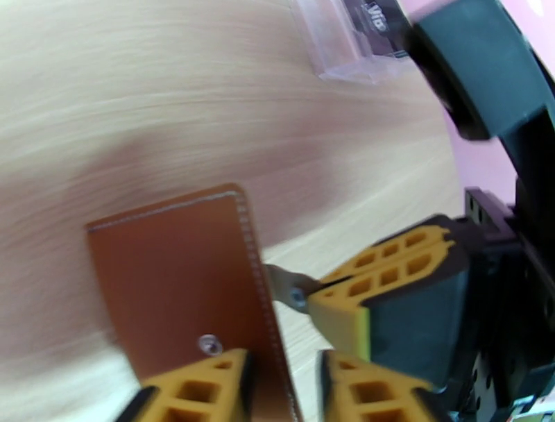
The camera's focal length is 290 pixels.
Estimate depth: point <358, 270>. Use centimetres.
11.4 centimetres, roughly.
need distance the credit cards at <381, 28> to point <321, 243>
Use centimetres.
I get 19.9 centimetres.
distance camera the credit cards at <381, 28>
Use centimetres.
I'd estimate 20.8 centimetres.
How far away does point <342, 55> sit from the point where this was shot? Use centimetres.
I'd estimate 23.9 centimetres.
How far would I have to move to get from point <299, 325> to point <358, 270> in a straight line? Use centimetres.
It comes to 8.7 centimetres.
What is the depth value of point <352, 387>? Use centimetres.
Around 6.6 centimetres.
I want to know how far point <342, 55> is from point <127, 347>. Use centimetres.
Just about 27.8 centimetres.
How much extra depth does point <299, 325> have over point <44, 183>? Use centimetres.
Point <299, 325> sits 8.7 centimetres further back.
